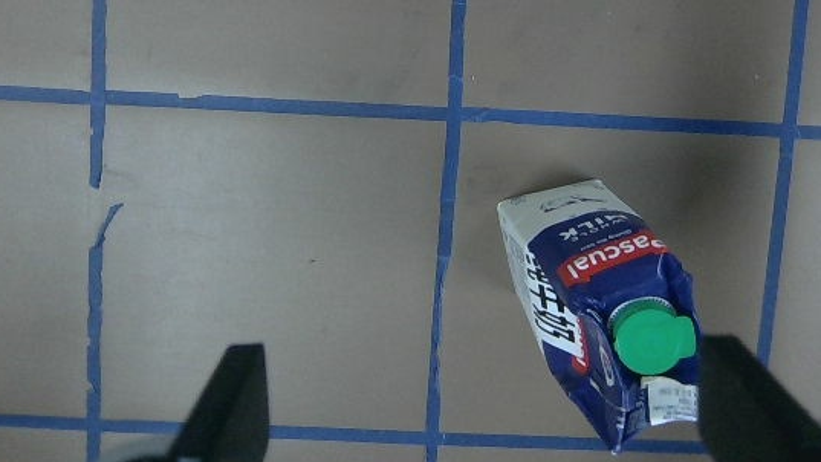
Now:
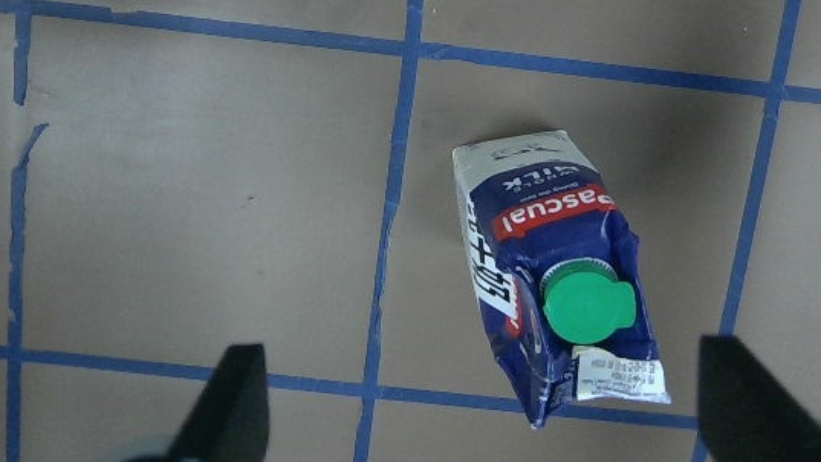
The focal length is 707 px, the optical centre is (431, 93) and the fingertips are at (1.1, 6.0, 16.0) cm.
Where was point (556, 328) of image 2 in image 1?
[627, 362]
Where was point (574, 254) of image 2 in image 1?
[636, 294]
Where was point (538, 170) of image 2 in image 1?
[591, 220]
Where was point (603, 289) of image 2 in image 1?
[665, 324]
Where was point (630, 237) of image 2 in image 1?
[684, 276]
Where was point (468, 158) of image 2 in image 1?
[516, 211]
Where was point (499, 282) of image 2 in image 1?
[562, 324]
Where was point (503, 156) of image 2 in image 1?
[552, 208]
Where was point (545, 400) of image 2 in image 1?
[622, 427]
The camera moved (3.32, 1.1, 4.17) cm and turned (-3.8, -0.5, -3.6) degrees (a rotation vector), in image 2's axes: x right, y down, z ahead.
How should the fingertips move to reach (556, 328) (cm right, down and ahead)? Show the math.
Same point in image 1: (627, 362)
Lens distortion: small
Corrected for the turn = (627, 362) rotated by (3.8, 0.5, 3.6) degrees = (614, 322)
Parallax in x = 614 − 556 = 58 px
Pixels from centre = 614 − 431 = 183 px
Depth = (focal length × move right − pixels from centre × move ahead) / parallax = (707 × 3.32 − 183 × 4.17) / 58 = (2347.24 − 763.11) / 58 = 1584.13 / 58 = 27.3 cm
Right of the camera = (x − centre x) × depth / focal length = (556 − 431) × 27.3 / 707 = 4.8 cm
Down from the camera = (y − centre y) × depth / focal length = (328 − 93) × 27.3 / 707 = 9.1 cm
Offset = (right, down, depth) − fingertips = (4.8, 9.1, 27.3) − (1.1, 6.0, 16.0) = (3.7, 3.1, 11.3) cm
If I closed now, would that point be between the fingertips? no
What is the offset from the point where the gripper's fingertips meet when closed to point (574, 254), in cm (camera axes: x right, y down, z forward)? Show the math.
Same point in image 1: (636, 294)
Lens distortion: small
Corrected for the turn = (636, 294) rotated by (3.8, 0.5, 3.6) degrees = (628, 257)
Parallax in x = 628 − 574 = 54 px
Pixels from centre = 628 − 431 = 197 px
Depth = (focal length × move right − pixels from centre × move ahead) / parallax = (707 × 3.32 − 197 × 4.17) / 54 = (2347.24 − 821.49) / 54 = 1525.75 / 54 = 28.3 cm
Right of the camera = (x − centre x) × depth / focal length = (574 − 431) × 28.3 / 707 = 5.7 cm
Down from the camera = (y − centre y) × depth / focal length = (254 − 93) × 28.3 / 707 = 6.4 cm
Offset = (right, down, depth) − fingertips = (5.7, 6.4, 28.3) − (1.1, 6.0, 16.0) = (4.6, 0.4, 12.3) cm
If I closed now, would that point be between the fingertips? no
